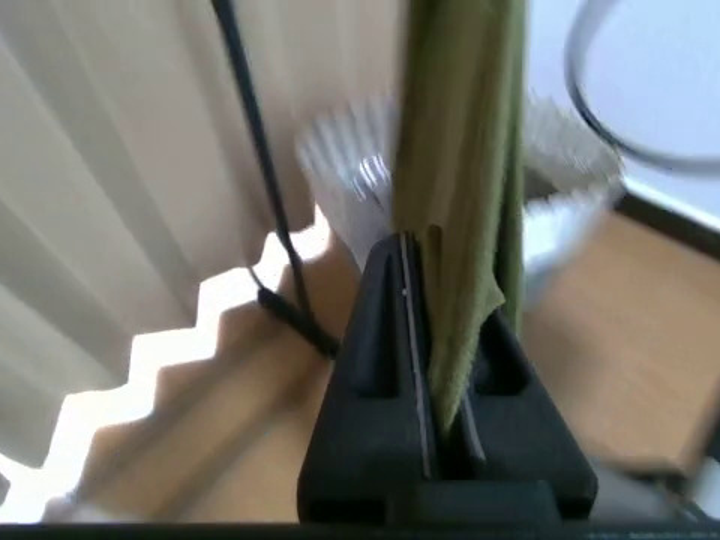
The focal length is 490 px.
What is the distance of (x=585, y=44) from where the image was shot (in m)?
1.141

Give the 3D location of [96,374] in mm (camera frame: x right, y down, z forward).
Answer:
(-501, 199, 947)

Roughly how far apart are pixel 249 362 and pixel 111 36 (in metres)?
0.649

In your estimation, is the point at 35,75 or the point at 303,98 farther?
the point at 303,98

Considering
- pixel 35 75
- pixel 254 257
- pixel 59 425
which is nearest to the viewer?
pixel 35 75

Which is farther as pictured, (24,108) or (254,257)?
(254,257)

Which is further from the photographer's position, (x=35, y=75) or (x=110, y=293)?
(x=110, y=293)

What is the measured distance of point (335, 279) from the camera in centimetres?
116.8

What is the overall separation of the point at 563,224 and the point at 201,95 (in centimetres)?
62.0

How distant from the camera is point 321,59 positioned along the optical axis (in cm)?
96.3

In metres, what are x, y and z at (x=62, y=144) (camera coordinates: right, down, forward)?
(-0.396, -0.168, 0.662)

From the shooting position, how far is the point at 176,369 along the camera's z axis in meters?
1.052

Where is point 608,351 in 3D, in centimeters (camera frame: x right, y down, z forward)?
(53.5, 17.5, 102.4)

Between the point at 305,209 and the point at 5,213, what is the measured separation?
2.046ft

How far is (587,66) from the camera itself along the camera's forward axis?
1171mm

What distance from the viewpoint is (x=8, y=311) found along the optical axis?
741mm

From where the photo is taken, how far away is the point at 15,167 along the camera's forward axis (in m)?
0.662

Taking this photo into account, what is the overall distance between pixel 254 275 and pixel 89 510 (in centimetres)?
55.8

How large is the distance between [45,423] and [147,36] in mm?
723

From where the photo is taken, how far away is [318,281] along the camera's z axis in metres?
1.167

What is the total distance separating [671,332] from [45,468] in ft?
4.298

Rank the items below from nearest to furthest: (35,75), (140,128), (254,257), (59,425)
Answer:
1. (35,75)
2. (140,128)
3. (59,425)
4. (254,257)

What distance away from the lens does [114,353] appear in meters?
0.975
